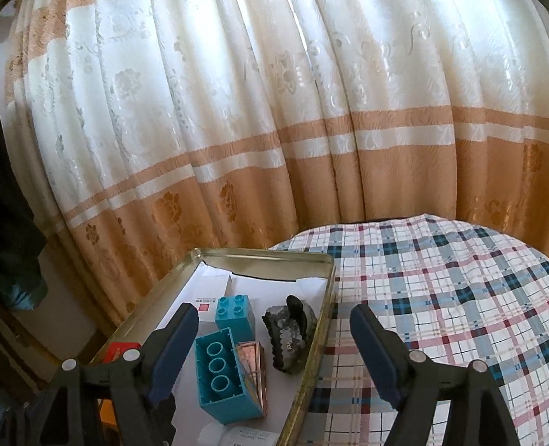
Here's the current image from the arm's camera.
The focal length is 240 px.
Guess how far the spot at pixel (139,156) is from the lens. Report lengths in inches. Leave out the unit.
19.0
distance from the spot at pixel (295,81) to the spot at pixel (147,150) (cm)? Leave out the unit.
36.5
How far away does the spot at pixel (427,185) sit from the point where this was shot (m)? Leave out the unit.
0.358
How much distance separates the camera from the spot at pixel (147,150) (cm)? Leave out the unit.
49.2
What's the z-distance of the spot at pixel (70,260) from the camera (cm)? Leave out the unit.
77.7
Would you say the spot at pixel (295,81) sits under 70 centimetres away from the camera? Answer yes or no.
Yes
